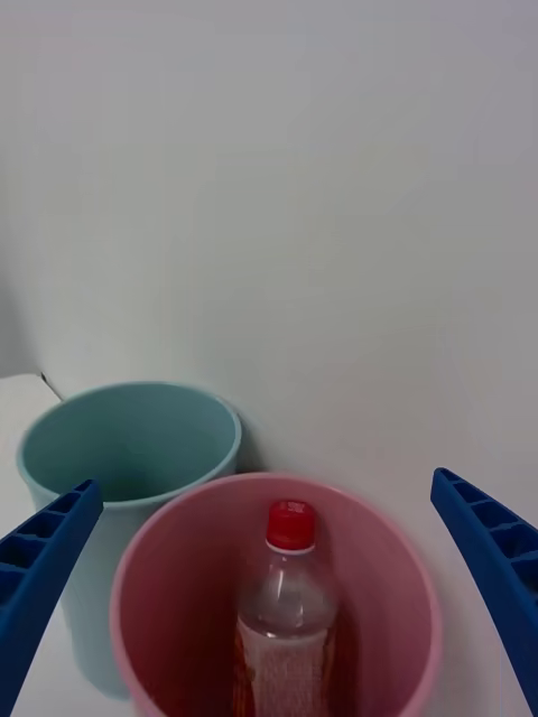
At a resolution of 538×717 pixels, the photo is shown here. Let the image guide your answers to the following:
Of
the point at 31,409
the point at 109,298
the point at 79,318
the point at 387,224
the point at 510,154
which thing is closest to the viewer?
the point at 510,154

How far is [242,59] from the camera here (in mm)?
283

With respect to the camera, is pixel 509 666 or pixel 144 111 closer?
pixel 509 666

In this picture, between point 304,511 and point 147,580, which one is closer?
point 147,580

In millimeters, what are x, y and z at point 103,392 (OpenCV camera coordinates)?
(-147, 28, 402)

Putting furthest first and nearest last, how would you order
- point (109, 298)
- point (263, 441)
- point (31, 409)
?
point (31, 409) > point (109, 298) > point (263, 441)

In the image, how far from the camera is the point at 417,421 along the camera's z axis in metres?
0.255

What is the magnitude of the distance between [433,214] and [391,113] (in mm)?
56

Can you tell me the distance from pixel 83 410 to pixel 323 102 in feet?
1.006

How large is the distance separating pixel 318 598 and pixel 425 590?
0.071 meters

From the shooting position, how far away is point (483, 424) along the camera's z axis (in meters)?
0.226

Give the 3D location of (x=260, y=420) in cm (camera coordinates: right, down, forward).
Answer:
(-0.3, 4.9, 36.8)

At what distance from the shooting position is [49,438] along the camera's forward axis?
1.169 ft

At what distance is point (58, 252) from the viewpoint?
62.3cm

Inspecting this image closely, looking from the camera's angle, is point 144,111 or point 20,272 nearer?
point 144,111

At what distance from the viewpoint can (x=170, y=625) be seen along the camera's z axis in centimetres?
27.7

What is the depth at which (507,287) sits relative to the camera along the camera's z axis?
0.662ft

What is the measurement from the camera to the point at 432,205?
8.57 inches

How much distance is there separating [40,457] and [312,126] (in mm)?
304

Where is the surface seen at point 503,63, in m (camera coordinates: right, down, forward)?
(0.100, -0.125, 0.181)

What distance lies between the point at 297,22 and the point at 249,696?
399mm

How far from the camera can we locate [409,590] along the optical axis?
0.243m

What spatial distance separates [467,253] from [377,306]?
5.9 centimetres
